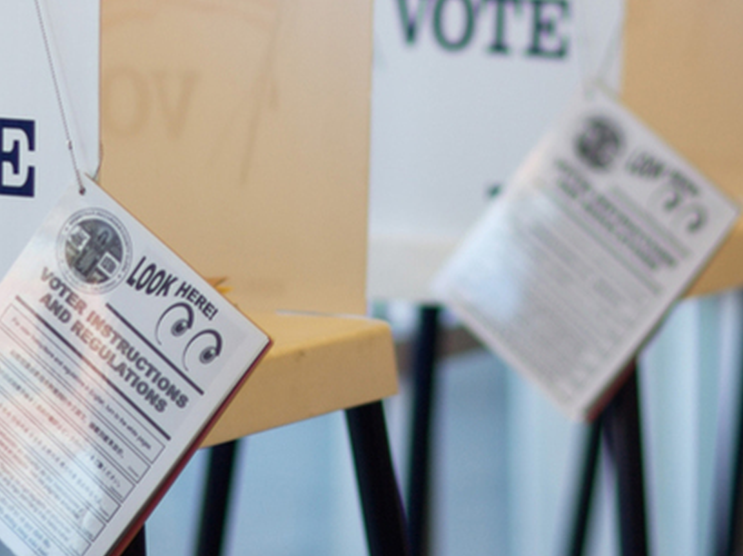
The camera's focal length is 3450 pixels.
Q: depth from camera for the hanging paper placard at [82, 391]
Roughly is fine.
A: 2.7 m
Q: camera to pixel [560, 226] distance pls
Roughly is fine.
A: 3.2 m
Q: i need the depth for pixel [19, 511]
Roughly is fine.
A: 2.7 m
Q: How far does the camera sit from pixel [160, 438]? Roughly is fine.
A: 2.7 m
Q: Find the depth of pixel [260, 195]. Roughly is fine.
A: 3.0 m
